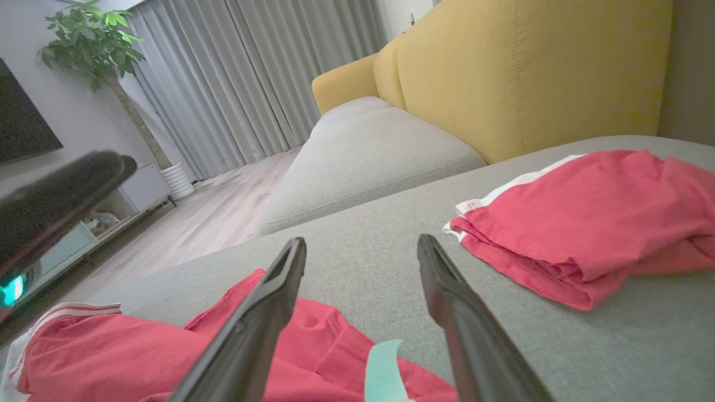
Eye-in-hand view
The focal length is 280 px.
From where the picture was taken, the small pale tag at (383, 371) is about 17.7 cm away.
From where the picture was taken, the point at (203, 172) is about 371.9 cm away.
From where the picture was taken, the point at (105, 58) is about 251.0 cm away.
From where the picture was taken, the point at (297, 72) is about 327.4 cm away.
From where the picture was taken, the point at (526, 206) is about 24.3 cm away.
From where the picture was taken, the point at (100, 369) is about 21.1 cm away.
